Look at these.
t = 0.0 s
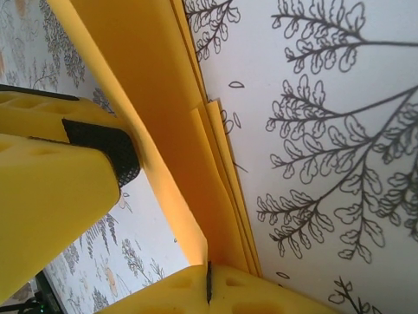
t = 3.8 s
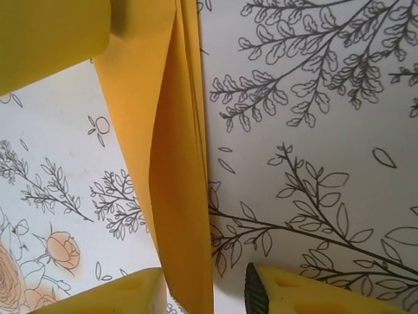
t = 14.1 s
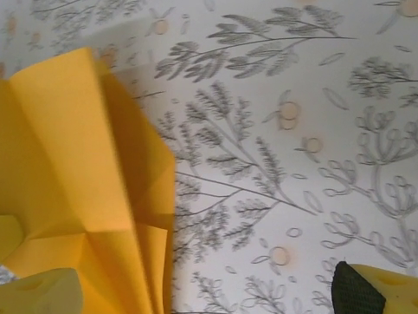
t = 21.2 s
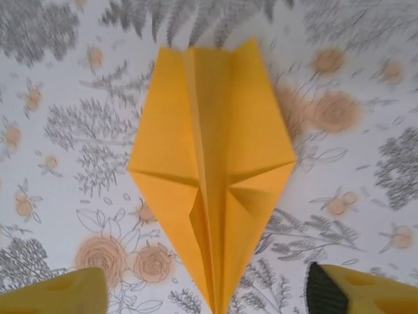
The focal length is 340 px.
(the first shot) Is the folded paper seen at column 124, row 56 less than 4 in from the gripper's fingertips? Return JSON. {"result": true}
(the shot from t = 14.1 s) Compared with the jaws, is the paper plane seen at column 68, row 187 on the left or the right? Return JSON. {"result": "left"}
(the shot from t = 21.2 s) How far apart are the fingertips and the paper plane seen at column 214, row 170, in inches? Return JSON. {"result_in": 5.6}
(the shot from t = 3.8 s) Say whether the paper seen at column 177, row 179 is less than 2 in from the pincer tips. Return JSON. {"result": true}
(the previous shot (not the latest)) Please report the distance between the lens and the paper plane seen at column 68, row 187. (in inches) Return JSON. {"result_in": 7.3}
